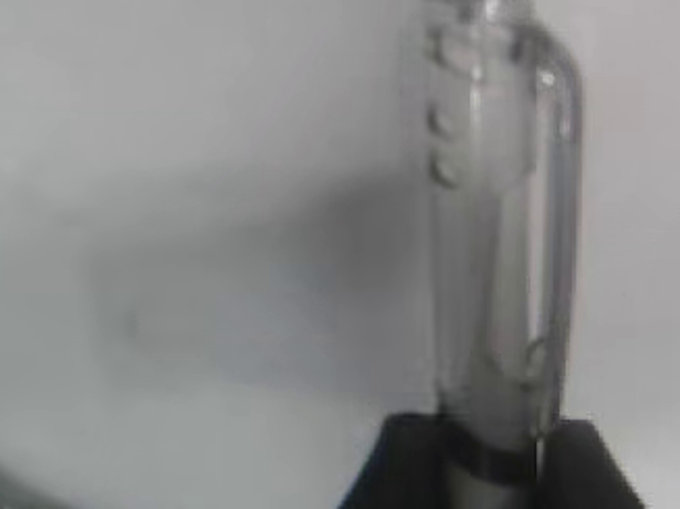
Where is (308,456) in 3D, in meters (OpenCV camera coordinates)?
(-0.004, 0.028, 0.145)

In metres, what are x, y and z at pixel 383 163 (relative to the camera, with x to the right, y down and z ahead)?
(0.005, -0.011, 0.126)

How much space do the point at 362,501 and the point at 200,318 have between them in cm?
4.5

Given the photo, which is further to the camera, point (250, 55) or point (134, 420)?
point (134, 420)

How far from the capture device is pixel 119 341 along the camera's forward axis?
13.7 centimetres

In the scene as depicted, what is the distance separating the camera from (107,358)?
0.138 metres

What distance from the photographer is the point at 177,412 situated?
142 millimetres

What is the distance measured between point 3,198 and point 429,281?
5.2 cm

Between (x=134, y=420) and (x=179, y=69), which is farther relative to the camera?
(x=134, y=420)

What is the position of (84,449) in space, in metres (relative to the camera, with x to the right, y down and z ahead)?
(-0.034, 0.026, 0.144)

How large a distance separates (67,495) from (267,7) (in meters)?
0.074

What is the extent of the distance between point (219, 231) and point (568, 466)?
0.053 metres

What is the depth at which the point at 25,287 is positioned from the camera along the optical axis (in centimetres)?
13.3

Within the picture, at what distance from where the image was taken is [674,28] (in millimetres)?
118

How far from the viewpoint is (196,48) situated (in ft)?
0.392

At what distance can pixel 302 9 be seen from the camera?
11.7 centimetres

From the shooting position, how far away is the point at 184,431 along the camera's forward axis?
0.143m

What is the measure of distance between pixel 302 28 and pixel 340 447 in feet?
0.195

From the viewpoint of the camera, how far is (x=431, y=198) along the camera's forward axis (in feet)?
0.419

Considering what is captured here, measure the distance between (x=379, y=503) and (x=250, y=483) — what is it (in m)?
0.053
